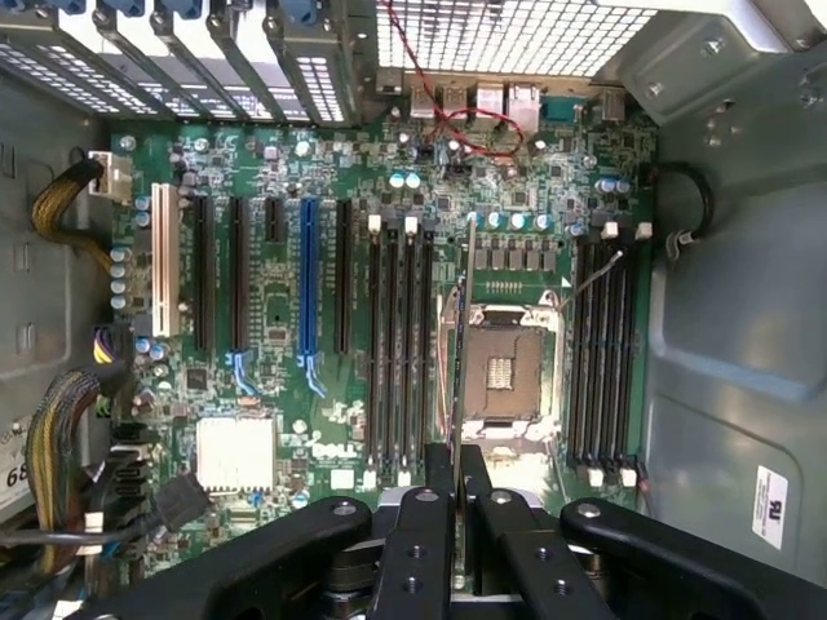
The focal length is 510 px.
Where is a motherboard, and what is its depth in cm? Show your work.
Position in the image: (293, 270)
Edges: (134, 348), (646, 317)
Apparent span = sqrt((646 - 134)^2 + (348 - 317)^2) = 513 px
Actual span ≈ 30.6 cm
Depth = focal length * actual span / apparent span = 510 * 30.6 / 513 = 30.4 cm
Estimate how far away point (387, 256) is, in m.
0.301
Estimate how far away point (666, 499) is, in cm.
29.0
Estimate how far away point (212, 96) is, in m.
0.251
